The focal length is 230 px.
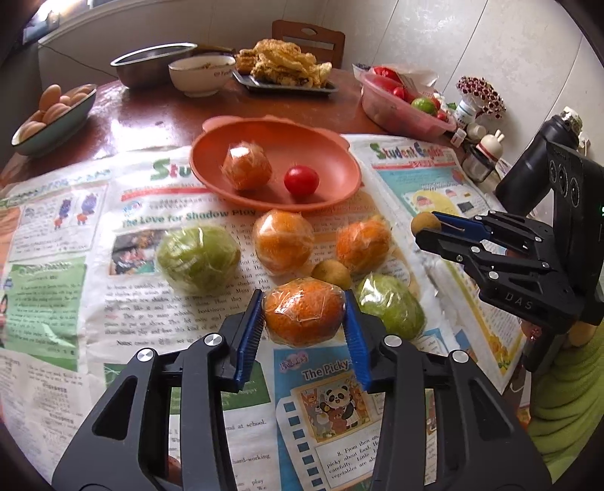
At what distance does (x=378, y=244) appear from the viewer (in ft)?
0.490

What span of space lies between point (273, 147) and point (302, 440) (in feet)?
0.849

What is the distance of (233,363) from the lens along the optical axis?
7.0 cm

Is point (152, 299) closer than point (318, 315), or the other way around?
point (318, 315)

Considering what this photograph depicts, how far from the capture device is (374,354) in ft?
0.240

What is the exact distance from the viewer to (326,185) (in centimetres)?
22.0

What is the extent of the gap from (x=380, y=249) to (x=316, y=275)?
4.7 centimetres

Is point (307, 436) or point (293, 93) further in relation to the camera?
point (293, 93)

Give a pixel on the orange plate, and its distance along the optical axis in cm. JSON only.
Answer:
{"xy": [332, 150], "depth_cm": 23.4}

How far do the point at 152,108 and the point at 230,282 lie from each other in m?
0.315

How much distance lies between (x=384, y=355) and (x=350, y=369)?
0.072 metres

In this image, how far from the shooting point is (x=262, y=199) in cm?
19.2

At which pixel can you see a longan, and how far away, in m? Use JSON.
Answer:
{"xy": [331, 272], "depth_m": 0.145}

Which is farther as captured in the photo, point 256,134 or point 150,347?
point 256,134

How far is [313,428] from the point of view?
0.344ft

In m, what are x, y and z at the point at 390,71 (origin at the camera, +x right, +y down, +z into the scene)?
(0.203, -0.389, 0.398)

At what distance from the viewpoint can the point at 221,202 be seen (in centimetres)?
18.3

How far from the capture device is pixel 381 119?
34.8cm

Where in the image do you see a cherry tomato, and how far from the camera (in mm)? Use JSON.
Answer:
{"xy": [301, 180], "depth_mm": 189}

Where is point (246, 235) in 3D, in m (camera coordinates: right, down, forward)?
(-0.042, -0.005, 0.173)
